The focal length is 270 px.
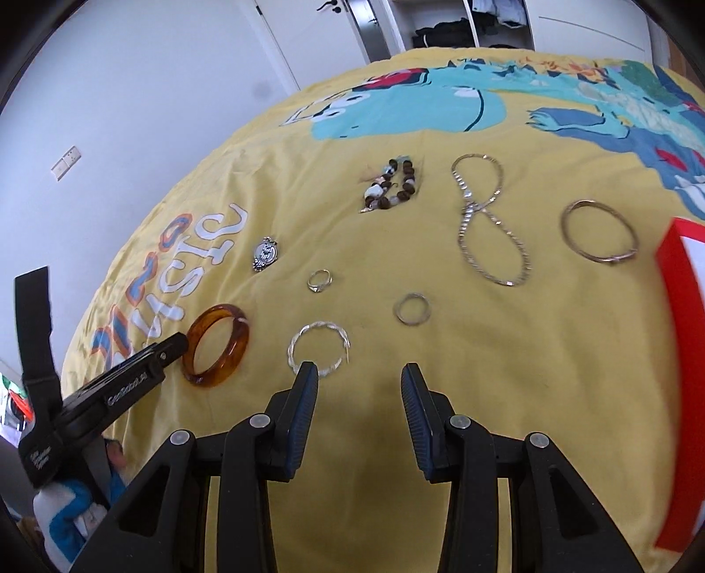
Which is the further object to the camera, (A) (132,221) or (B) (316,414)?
(A) (132,221)

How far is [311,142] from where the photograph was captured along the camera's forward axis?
14.05 inches

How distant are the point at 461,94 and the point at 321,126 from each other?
0.245 meters

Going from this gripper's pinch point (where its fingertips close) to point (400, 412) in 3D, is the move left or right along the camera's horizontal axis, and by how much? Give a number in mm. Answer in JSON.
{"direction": "right", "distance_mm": 20}

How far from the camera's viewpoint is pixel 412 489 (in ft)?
0.336

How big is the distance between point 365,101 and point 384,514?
58.2cm

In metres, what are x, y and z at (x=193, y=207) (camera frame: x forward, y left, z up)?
(0.382, 0.282, 0.159)

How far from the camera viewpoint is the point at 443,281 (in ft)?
0.533

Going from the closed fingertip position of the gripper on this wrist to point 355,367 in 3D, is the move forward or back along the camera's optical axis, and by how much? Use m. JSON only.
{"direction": "forward", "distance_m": 0.020}

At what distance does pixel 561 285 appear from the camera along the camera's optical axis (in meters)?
0.133

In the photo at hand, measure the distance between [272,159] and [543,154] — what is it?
1.211 feet

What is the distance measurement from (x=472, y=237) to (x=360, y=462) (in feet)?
0.514

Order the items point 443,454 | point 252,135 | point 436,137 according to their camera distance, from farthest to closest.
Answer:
point 252,135, point 436,137, point 443,454

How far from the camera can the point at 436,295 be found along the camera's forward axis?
159 millimetres

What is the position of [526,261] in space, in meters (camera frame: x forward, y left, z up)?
(0.151, -0.108, 0.025)

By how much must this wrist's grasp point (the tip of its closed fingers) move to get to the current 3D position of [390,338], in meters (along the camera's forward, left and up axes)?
(0.024, -0.017, 0.015)

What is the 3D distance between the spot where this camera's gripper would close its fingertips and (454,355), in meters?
0.050

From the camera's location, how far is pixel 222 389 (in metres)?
0.168

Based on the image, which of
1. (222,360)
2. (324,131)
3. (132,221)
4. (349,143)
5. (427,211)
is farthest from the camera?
(132,221)

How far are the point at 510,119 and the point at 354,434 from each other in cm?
37.2

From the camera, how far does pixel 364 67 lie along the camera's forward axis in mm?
751

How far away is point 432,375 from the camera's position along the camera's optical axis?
13.4cm

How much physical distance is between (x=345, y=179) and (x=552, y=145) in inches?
9.09

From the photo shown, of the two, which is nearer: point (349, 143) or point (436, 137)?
point (436, 137)

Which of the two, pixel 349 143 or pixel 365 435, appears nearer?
pixel 365 435

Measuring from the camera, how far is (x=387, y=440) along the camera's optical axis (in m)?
0.121

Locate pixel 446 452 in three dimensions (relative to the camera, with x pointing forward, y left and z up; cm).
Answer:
(6.5, -2.4, -4.2)
